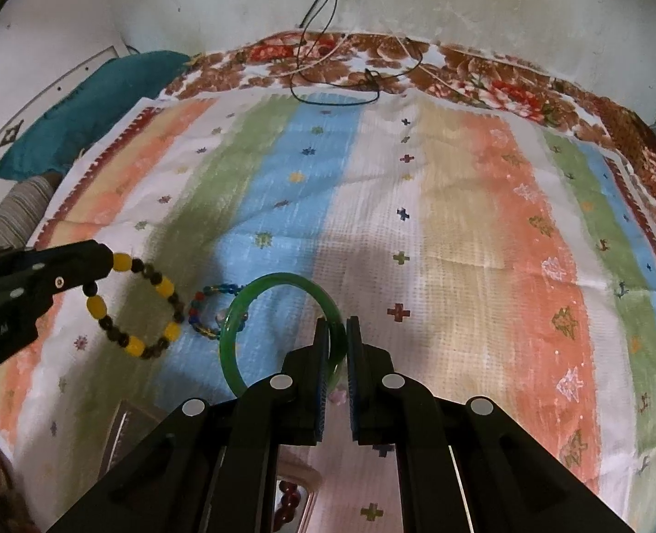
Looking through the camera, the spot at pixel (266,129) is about 0.431 m away.
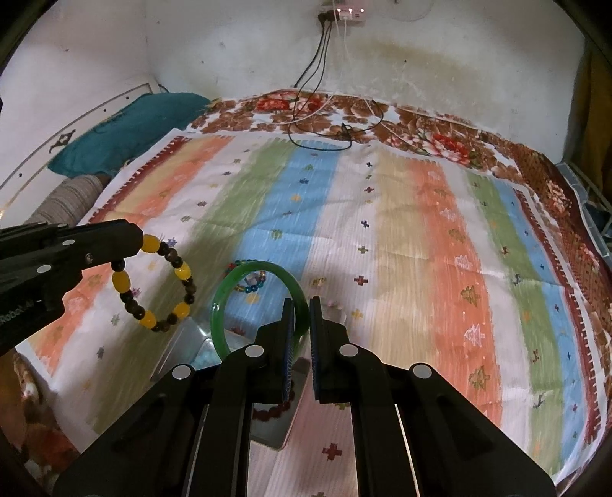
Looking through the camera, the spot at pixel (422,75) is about 0.628 m away.
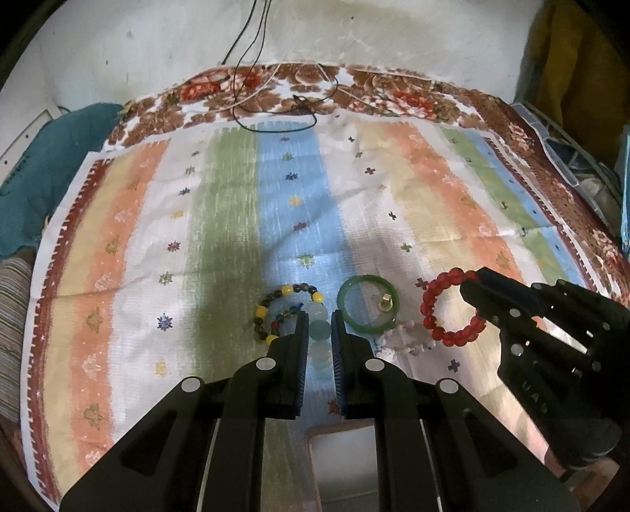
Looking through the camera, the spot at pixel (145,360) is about 0.211 m away.
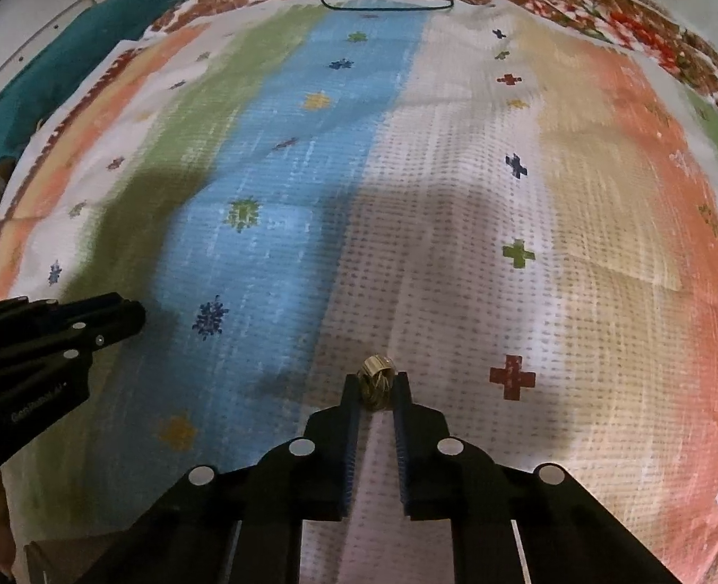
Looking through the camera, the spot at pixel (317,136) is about 0.184 m away.
